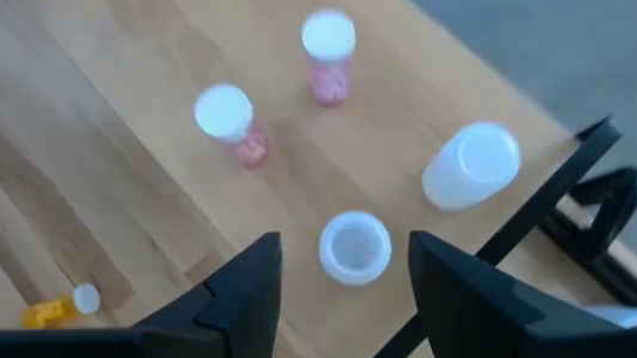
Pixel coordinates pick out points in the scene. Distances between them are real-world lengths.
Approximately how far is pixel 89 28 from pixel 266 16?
0.411 feet

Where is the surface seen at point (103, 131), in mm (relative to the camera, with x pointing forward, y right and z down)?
(414, -230, -50)

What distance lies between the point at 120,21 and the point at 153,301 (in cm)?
25.0

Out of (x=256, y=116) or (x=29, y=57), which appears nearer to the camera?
(x=256, y=116)

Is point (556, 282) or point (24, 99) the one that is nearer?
point (556, 282)

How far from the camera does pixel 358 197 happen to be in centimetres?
23.4

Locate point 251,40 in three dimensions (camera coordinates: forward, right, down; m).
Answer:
(0.263, -0.045, -0.094)

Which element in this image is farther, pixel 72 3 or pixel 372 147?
pixel 72 3

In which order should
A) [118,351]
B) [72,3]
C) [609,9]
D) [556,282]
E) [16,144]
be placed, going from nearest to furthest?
[118,351] < [72,3] < [556,282] < [16,144] < [609,9]

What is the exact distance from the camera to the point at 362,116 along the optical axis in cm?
24.6

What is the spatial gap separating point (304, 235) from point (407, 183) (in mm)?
68

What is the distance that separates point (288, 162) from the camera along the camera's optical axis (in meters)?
0.24

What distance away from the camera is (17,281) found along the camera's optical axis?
14.93 inches

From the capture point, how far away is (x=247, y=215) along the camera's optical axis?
235mm

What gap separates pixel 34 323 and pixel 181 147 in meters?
0.26

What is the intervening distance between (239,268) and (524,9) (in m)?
1.58

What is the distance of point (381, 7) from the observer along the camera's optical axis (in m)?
0.26

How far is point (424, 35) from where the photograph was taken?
257 millimetres

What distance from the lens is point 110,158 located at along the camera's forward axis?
40.6 centimetres

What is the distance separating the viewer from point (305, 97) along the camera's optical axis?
252mm

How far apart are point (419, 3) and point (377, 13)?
126.3 centimetres

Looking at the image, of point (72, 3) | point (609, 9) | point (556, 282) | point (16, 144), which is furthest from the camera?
point (609, 9)

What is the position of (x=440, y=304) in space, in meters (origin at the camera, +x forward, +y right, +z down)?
(0.085, 0.027, 0.027)
